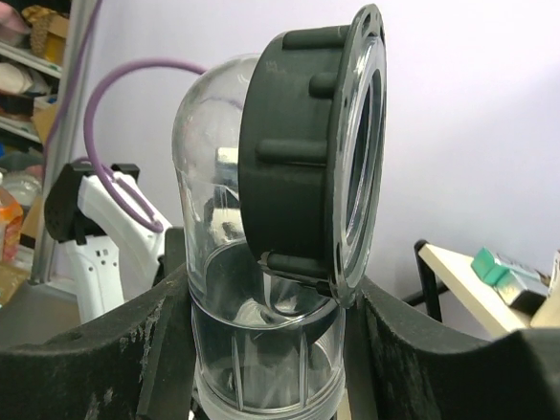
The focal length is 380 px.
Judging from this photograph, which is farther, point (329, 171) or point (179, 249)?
point (179, 249)

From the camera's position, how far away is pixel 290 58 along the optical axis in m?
0.085

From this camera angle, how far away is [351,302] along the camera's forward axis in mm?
103

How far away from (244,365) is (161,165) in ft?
2.105

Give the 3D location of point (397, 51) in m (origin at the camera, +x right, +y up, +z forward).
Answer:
(0.193, 0.261, 0.616)

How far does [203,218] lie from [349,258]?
40mm

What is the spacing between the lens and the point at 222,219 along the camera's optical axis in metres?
0.097

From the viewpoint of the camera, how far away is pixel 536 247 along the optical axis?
73.2 cm

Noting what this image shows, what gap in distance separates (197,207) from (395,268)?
721mm

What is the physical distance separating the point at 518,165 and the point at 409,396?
0.749 m

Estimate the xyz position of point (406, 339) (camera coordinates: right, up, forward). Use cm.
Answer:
(2.4, -2.5, 7.1)

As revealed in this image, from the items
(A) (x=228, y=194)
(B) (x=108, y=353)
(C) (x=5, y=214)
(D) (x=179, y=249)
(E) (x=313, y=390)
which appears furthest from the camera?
(C) (x=5, y=214)

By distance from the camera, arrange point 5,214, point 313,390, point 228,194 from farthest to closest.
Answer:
point 5,214, point 313,390, point 228,194

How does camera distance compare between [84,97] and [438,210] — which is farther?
[438,210]

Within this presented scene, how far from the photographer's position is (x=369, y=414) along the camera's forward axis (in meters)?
0.090

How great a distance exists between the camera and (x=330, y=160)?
0.076 metres

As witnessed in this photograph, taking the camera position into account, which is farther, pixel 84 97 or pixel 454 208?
pixel 454 208

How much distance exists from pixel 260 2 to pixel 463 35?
0.331 m

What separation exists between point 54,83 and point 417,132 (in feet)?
6.751

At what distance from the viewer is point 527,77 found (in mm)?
623

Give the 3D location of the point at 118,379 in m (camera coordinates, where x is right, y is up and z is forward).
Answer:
(-0.031, -0.032, 0.070)

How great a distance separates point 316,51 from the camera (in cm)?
8.4

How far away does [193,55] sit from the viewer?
0.630 m
